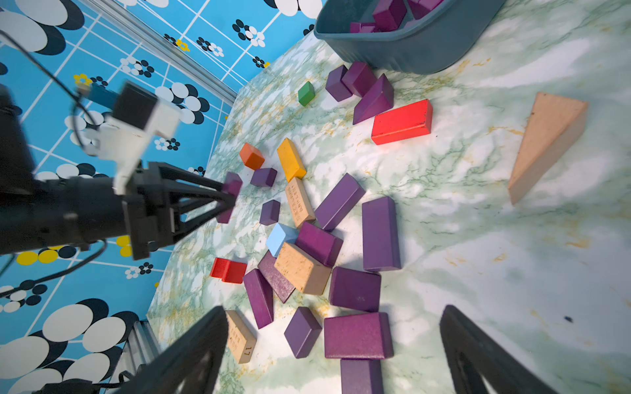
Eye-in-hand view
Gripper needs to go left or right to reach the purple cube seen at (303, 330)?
left

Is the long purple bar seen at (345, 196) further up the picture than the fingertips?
Yes.

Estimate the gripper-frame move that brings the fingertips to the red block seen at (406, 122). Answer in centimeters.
The fingertips will meet the red block seen at (406, 122) after a gripper-frame move of 7.6cm right, 4.9cm up and 16.3cm forward.

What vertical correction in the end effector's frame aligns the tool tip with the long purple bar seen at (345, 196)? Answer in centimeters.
For the arm to point straight at the long purple bar seen at (345, 196), its up/down shift in the gripper's own frame is 2.1cm down.

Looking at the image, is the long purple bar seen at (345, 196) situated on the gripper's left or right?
Looks like right.

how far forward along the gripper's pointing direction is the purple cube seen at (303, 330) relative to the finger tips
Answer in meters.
About 0.069m along the axis.

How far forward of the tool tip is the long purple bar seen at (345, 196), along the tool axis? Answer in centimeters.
14.8cm or so.

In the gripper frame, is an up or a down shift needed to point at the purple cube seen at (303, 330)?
In the gripper's own frame, pointing straight at the purple cube seen at (303, 330) requires the gripper to move down.

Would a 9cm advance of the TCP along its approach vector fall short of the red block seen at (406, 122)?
yes

